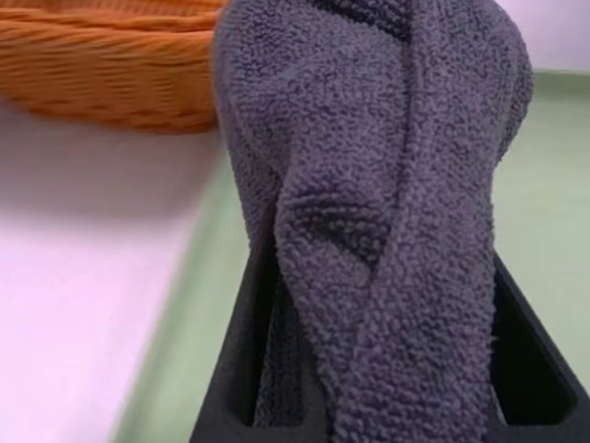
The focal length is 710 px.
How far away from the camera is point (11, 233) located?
1.100 ft

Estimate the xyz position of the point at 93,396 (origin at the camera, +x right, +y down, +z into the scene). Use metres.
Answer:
(-0.079, 0.069, 0.280)

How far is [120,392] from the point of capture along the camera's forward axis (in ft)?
0.915

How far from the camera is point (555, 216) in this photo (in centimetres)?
30.1

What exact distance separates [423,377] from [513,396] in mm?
21

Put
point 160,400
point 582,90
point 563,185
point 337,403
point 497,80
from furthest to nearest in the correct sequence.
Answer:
1. point 582,90
2. point 563,185
3. point 160,400
4. point 497,80
5. point 337,403

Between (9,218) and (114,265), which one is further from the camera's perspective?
(9,218)

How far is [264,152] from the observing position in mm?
117

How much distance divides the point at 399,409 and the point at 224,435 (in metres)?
0.021

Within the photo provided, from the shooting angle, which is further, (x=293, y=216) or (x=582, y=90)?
(x=582, y=90)

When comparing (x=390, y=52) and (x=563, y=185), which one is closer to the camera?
(x=390, y=52)

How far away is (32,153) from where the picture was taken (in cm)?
36.2

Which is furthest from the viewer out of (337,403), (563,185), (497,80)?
(563,185)

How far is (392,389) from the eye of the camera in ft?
0.268

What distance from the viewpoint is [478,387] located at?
83 millimetres

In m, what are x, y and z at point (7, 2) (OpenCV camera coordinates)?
(-0.151, -0.115, 0.376)

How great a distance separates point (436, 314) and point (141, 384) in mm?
207

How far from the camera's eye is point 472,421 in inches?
3.19

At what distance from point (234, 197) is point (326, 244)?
0.232 meters

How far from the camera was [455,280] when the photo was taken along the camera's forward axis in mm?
88

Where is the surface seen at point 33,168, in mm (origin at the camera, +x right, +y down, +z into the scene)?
(-130, -26, 356)

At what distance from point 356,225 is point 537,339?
2.9cm
